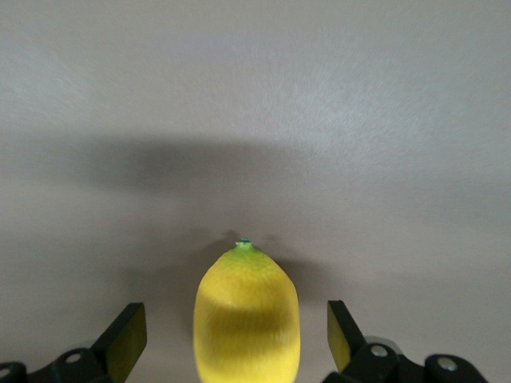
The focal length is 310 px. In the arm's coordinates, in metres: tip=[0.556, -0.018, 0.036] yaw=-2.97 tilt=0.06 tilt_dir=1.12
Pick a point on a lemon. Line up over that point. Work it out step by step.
Lemon: pixel (245, 313)
Spot straight below the gripper: (237, 305)
Gap right in the image: about 0.005 m
Gap up in the image: about 0.007 m (as if seen from straight overhead; perspective puts the point's pixel below the landing spot)
Image right, in the arm's axes = (cos(yaw), sin(yaw)) = (cos(-2.97), sin(-2.97)) = (-0.985, -0.171)
Image up, in the arm's axes = (-sin(yaw), cos(yaw)) = (0.171, -0.985)
Move = gap right * image right + gap up * image up = 0.005 * (-0.985, -0.171) + 0.007 * (0.171, -0.985) = (-0.004, -0.008) m
Goal = tip + move = (0.556, -0.018) + (-0.004, -0.008) = (0.552, -0.026) m
Length of the move = sqrt((-0.004)^2 + (-0.008)^2) = 0.009 m
Lined up to begin with (within 0.02 m)? 0.009 < 0.02, so yes
